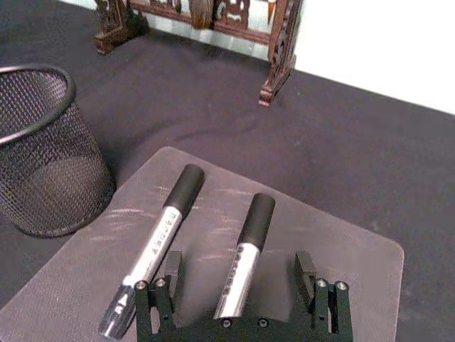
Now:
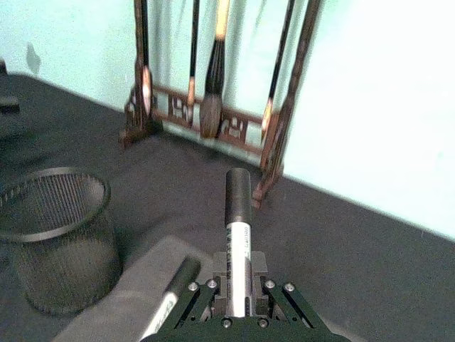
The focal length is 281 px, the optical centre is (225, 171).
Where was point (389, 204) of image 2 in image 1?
[426, 92]
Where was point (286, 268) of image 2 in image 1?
[303, 171]
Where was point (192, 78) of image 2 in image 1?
out of view
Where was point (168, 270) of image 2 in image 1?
[167, 183]
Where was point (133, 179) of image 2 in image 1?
[118, 87]
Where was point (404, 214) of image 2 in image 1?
[444, 103]
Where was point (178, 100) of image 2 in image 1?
out of view
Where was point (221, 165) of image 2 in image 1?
[221, 63]
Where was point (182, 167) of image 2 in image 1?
[175, 68]
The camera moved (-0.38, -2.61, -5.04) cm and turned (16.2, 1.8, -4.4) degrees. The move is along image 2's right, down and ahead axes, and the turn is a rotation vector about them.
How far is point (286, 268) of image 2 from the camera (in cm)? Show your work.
Same point in image 1: (303, 171)
Lens distortion: small
With the camera's turn undone = (303, 171) rotated by (-16.2, -1.8, 4.4) degrees = (293, 258)
Parallax in y = 258 - 268 = -10 px
Pixels from centre = 258 - 171 = 87 px
Depth = (focal length * move down - pixels from centre * move ahead) / parallax = (281 * (-2.61) - 87 * (-5.04)) / (-10) = (-733.41 - (-438.48)) / (-10) = -294.93 / (-10) = 29.5 cm
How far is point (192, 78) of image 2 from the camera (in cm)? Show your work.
Same point in image 1: out of view, so can't triangulate
Depth by eye ~ 39.2 cm
